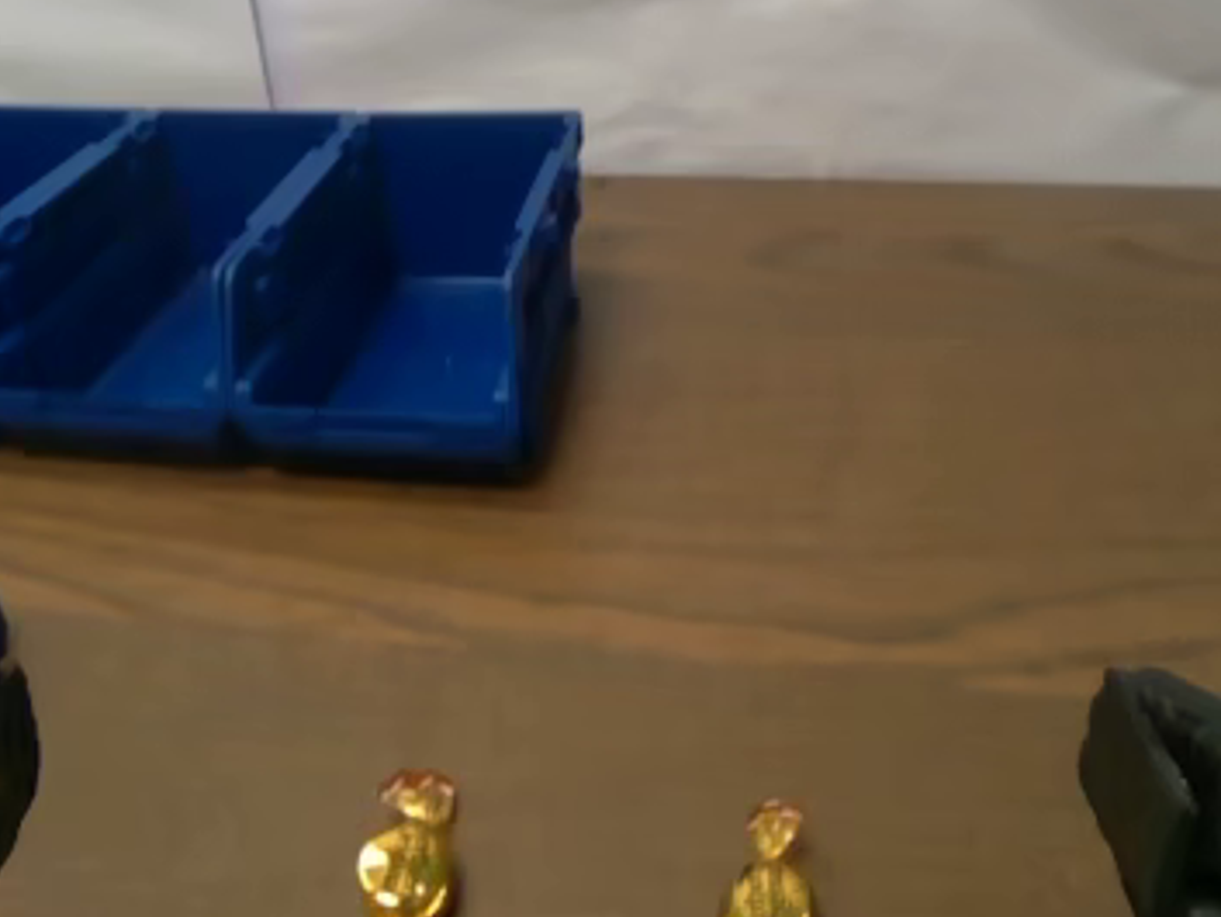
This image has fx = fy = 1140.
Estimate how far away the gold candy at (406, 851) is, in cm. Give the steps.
Physical size ~ 2.1 cm
Edge pixels: (361, 851), (451, 851)
Size in the image = 451 - 361 = 90 px
Depth = focal length * physical size / size in the image = 1140 * 2.1 / 90 = 26.6 cm
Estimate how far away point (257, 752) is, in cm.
30.0
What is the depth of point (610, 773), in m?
0.290
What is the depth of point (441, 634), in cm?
33.4
